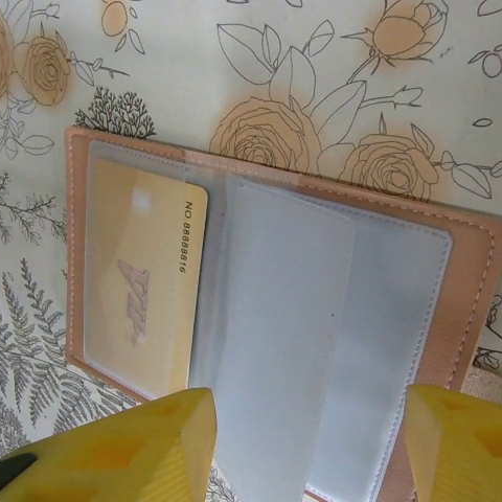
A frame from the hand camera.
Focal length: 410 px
### If the camera had to face the card holder at (x=342, y=295) squarely, which way would it rotate, left or right?
right

### Moving sideways, through which edge could the glossy gold card at (x=145, y=219) leave the frame after the shorter trip: left or right?
left

